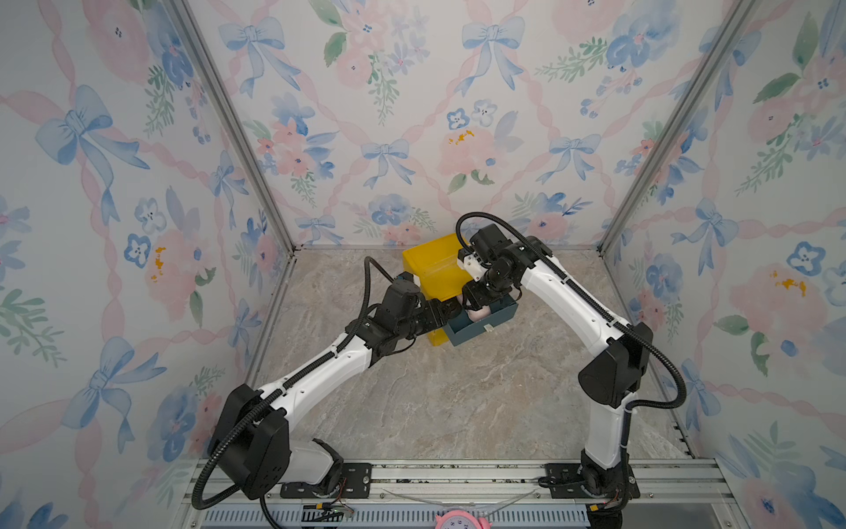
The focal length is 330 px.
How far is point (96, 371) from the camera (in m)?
0.530
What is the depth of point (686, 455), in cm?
81.3
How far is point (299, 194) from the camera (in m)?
1.097
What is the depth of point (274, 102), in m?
0.871
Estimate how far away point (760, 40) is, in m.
0.687
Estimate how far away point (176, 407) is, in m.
0.708
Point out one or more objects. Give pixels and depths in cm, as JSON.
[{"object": "aluminium base rail", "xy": [406, 494], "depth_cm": 74.8}]
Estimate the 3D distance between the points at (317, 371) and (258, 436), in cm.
11.3
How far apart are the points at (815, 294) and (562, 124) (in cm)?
65.5
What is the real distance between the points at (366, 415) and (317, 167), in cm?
74.2
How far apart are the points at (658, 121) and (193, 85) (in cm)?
119.0
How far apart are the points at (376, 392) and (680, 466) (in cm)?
77.0
